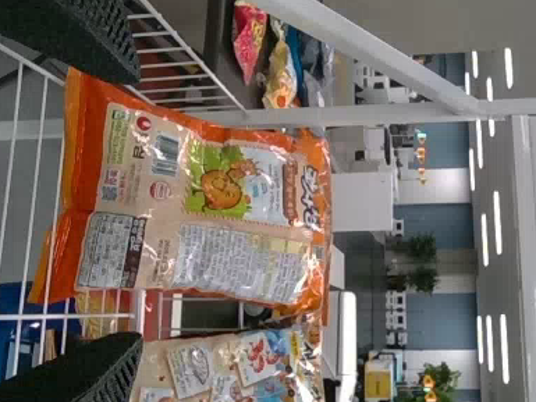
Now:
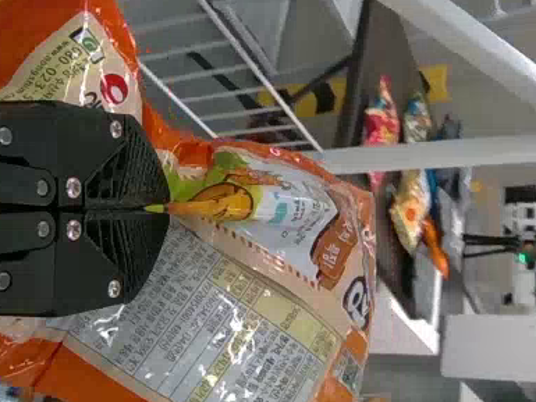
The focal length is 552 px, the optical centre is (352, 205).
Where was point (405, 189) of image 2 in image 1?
[275, 77]
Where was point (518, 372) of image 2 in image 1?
[373, 223]
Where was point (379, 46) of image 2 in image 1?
out of view
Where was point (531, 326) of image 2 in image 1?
[382, 181]
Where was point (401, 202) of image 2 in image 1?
[272, 90]
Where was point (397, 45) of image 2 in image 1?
out of view
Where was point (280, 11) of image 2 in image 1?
out of view
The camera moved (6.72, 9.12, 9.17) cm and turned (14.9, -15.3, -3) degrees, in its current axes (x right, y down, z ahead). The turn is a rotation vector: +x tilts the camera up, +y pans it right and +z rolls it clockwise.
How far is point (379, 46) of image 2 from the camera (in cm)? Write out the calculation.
Match in image 1: out of view, so can't triangulate
Depth ≈ 148.3 cm
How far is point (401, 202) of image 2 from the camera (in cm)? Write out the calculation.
Match in image 1: (272, 90)
Lens distortion: small
With the camera's turn undone = (272, 90) rotated by (-14.9, 15.3, 3) degrees = (423, 236)
Shift in y = 236 - 202 = 34 px
Pixels from centre = 236 - 205 = 31 px
Depth = (focal length × move down - pixels from centre × move ahead) / shift = (552 × 9.12 - 31 × 9.17) / 34 = (5034.24 - 284.27) / 34 = 4749.97 / 34 = 139.7 cm
